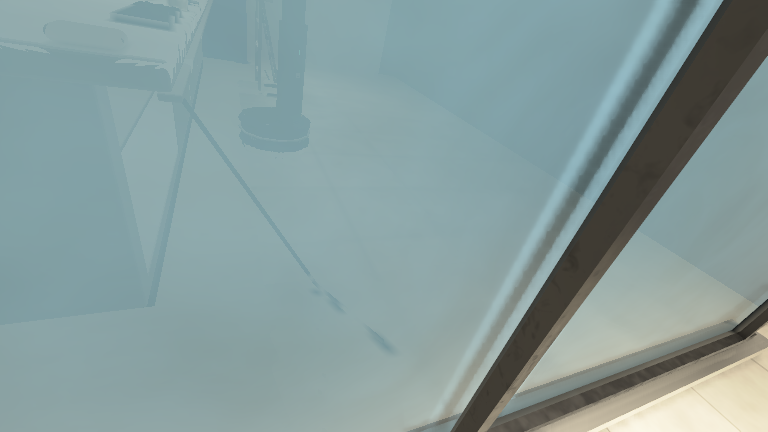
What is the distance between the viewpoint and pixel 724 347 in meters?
1.34

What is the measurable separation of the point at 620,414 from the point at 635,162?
982 mm

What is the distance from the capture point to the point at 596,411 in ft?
3.29

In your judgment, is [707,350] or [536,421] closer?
[536,421]

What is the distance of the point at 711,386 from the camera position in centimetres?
150.7

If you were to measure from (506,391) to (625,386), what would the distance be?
72.9cm

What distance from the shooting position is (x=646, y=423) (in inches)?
50.28

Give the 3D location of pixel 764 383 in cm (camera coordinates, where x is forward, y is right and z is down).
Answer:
(159.4, 183.1, 80.6)

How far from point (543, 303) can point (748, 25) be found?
41.2 centimetres

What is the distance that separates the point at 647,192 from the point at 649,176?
20mm

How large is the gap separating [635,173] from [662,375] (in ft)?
3.84

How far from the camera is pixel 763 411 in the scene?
1448 mm

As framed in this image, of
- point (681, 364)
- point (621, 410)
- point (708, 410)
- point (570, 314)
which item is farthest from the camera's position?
point (708, 410)

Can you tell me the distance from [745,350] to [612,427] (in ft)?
2.37

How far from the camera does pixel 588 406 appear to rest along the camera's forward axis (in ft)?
3.27

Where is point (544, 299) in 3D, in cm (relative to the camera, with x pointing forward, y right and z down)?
(54.9, 26.6, 13.8)

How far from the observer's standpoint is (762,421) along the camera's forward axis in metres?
1.40

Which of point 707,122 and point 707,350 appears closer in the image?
point 707,122

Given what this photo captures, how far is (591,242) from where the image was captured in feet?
1.55

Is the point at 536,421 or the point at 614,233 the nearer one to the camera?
the point at 614,233

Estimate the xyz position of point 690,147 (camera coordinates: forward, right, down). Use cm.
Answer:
(38.2, 35.3, -7.9)

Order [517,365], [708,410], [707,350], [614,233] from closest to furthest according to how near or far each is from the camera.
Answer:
[614,233] < [517,365] < [707,350] < [708,410]

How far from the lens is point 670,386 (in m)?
1.14
